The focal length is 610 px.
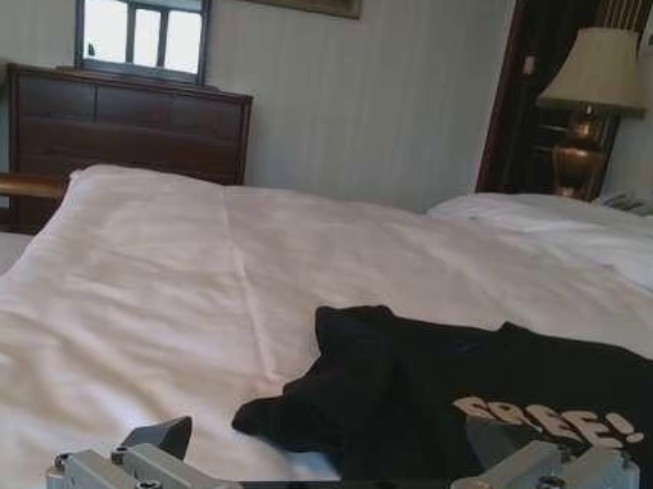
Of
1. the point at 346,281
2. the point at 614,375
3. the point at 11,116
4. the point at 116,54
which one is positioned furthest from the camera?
the point at 116,54

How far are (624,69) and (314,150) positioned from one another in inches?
69.52

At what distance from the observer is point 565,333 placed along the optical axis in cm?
78.6

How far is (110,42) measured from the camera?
10.788ft

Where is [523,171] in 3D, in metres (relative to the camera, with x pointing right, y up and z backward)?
(1.225, 0.446, -3.854)

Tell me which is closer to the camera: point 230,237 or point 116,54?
point 230,237

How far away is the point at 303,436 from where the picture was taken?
1.285ft

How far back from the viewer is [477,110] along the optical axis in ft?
12.840

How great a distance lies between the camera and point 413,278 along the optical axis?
93.0 centimetres

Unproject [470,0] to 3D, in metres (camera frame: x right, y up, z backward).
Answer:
(0.852, 1.447, -3.742)

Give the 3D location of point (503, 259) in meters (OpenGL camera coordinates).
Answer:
(0.326, -0.029, -1.127)

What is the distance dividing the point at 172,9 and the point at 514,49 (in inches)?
78.72

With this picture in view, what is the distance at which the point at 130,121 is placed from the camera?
9.773 ft

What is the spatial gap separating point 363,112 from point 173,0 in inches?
49.03

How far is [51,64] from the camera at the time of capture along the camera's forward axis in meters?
3.265

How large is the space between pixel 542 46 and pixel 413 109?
817mm

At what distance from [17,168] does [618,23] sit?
2.904m

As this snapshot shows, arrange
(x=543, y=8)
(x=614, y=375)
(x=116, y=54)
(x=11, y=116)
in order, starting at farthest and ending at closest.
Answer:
(x=543, y=8)
(x=116, y=54)
(x=11, y=116)
(x=614, y=375)

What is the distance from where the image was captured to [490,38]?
3827 mm

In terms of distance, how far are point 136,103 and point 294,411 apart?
2.835 m

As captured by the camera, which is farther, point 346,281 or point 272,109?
point 272,109

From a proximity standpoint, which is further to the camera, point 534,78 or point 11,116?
point 534,78

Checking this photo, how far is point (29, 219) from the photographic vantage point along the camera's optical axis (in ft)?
9.555
